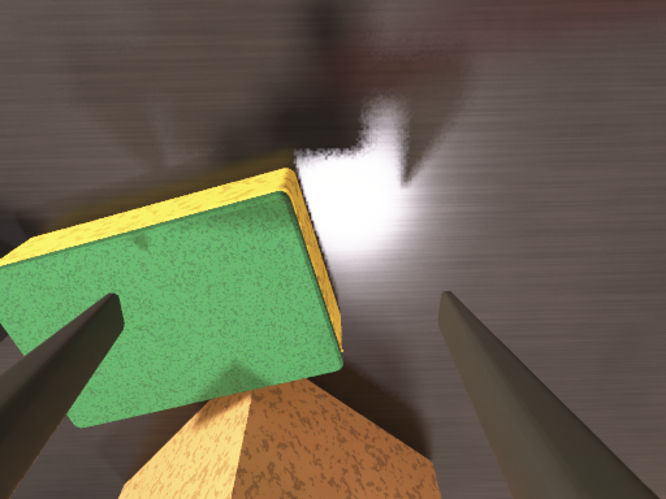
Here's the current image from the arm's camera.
**How far into the scene is the sponge near <185, 296>, counting from the camera in centimetres?**
14.4 centimeters

**Would pixel <306, 402> be more than 10 centimeters from the camera in this shot? Yes or no?**
Yes

**Check if pixel <325, 377> is closer to camera than pixel <510, 24>. Yes or no?**
No

**What is the depth value of pixel <483, 52> in centimetres?**
14.4 centimeters

**What's the straight distance from the sponge near <185, 296> over to pixel <325, 377> in centimetres?**
8.4 centimeters

